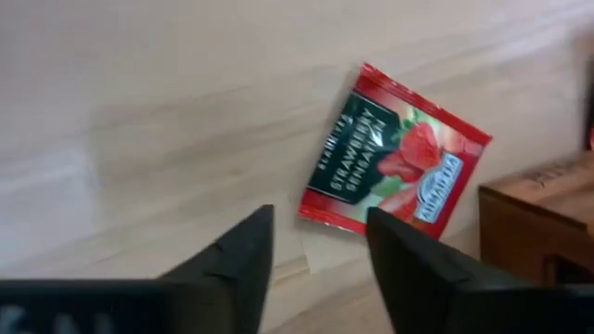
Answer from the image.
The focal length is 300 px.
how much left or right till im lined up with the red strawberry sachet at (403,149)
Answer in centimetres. right by 3.5 cm
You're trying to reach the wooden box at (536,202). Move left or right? right
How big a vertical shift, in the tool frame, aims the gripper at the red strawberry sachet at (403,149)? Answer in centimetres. up by 1.9 cm
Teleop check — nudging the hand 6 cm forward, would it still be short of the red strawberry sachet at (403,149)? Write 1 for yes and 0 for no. 0
